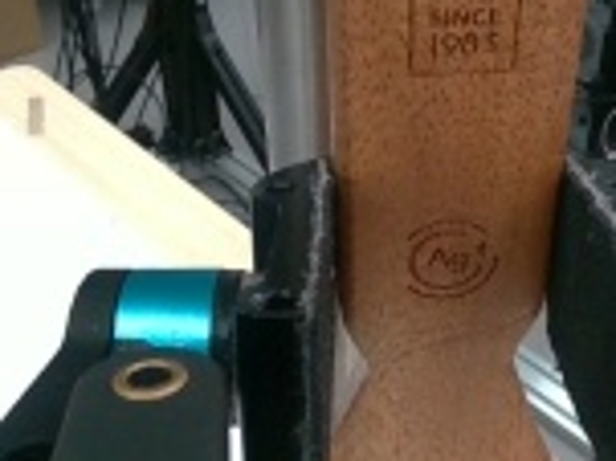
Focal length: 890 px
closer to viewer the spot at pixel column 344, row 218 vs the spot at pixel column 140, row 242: The spot at pixel column 344, row 218
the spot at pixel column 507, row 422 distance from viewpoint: 4.0 inches
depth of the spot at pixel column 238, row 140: 70.0 inches
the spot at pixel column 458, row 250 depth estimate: 3.7 inches
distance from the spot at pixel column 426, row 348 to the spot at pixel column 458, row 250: 0.5 inches
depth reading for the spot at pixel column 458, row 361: 3.9 inches
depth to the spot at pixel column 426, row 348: 3.9 inches
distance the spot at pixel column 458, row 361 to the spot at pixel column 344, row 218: 0.8 inches
